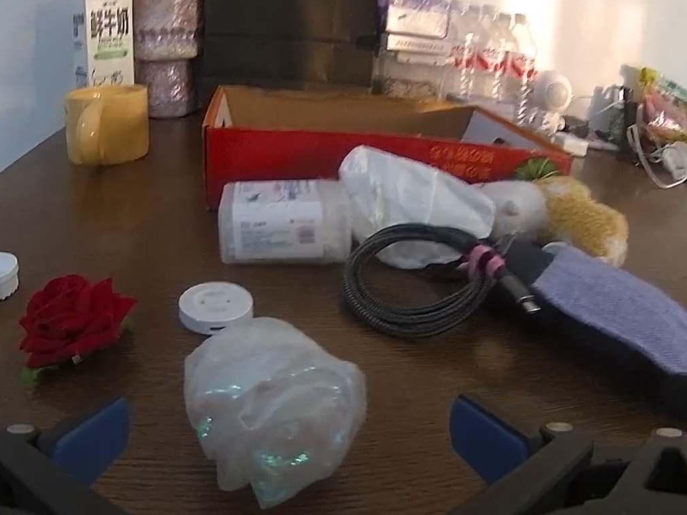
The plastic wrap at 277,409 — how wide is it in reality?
5.5 cm
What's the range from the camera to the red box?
37.3 cm
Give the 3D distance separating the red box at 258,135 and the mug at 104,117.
20.7 cm
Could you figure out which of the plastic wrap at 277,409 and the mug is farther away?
The mug
